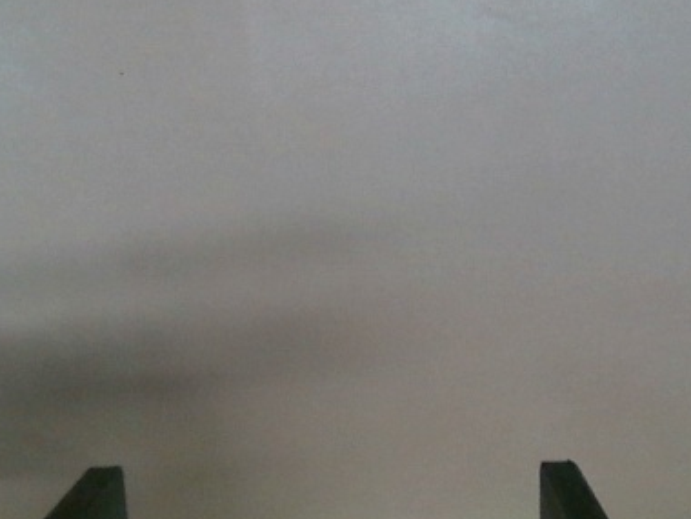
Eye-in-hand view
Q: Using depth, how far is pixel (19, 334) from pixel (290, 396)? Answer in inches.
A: approx 10.0 in
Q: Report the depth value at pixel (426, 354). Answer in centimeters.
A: Looks like 64.8 cm.
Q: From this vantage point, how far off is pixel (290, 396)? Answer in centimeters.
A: Close to 66.6 cm.
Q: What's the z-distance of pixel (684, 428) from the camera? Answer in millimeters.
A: Pixel (684, 428) sits about 653 mm away.
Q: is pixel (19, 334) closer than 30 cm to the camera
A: no
